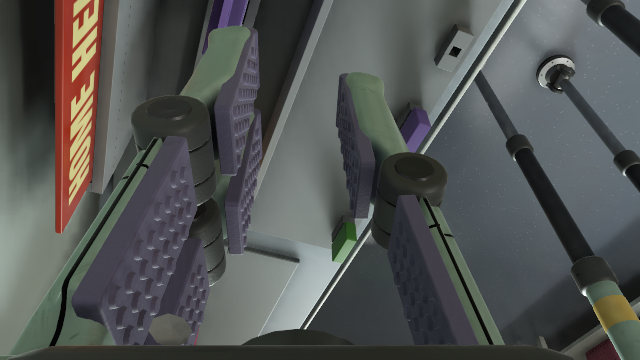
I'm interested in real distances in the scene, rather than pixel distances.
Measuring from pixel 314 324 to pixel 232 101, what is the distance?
2138 mm

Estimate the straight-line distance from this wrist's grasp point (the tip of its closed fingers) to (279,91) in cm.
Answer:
26.3

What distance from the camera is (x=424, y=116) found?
376 millimetres

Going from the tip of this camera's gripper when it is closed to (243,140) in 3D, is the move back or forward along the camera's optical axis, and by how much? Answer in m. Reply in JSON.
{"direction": "back", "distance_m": 0.021}

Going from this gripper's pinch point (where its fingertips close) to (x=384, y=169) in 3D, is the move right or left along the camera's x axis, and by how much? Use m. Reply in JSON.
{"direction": "right", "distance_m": 0.020}

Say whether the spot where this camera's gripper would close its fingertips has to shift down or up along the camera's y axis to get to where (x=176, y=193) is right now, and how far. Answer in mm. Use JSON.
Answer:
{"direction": "down", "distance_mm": 18}

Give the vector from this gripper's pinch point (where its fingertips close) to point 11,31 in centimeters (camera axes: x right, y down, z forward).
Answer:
(-13.9, -5.5, 8.5)

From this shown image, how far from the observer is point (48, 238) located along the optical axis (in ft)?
1.211

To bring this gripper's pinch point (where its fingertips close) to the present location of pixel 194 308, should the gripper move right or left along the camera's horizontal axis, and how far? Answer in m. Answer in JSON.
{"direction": "left", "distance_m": 0.021}

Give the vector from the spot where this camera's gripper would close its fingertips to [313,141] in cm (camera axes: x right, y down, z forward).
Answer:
(0.0, -2.0, 29.0)

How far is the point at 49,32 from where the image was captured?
0.854 feet

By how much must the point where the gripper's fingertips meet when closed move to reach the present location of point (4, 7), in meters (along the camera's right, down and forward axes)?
(-0.134, -0.061, 0.072)

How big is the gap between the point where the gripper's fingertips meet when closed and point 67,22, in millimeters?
128

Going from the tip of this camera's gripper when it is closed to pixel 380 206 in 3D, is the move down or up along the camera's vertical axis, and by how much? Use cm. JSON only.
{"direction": "down", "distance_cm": 2.1}

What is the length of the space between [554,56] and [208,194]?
1.348 metres

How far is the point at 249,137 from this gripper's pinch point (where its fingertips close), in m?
0.015

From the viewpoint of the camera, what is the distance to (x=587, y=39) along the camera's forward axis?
1211 mm

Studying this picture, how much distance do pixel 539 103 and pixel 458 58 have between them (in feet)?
3.699

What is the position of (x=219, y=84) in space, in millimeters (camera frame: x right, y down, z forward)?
(-22, -21, 102)

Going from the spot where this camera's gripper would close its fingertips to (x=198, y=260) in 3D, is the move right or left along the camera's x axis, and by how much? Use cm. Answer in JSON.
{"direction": "left", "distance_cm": 2.0}
